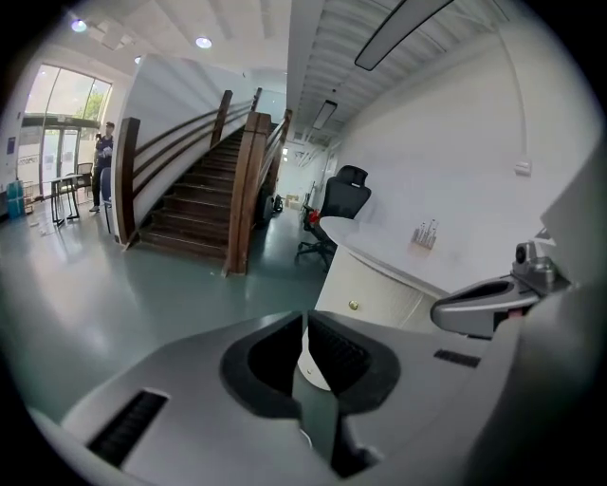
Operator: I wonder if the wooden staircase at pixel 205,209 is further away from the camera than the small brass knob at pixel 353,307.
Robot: Yes
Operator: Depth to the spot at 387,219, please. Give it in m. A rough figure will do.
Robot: Somewhere near 1.32 metres.
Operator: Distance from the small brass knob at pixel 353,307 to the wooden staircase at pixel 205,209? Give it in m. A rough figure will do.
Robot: Around 1.86 metres.
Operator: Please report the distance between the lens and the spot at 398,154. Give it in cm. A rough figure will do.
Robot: I'd estimate 119 centimetres.
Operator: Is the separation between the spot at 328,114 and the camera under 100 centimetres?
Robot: No
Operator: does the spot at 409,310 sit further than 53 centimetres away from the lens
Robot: No
